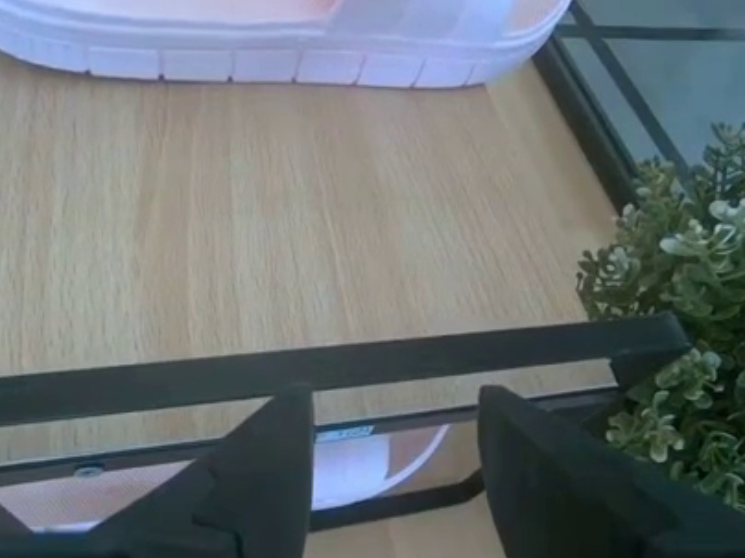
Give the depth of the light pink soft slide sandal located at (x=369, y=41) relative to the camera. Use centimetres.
22.6 centimeters
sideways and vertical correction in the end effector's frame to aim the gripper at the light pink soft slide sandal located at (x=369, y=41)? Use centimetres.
right by 0.2 centimeters, up by 7.8 centimeters
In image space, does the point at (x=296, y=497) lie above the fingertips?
no
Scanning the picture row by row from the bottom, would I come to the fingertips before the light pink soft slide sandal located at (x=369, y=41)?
yes
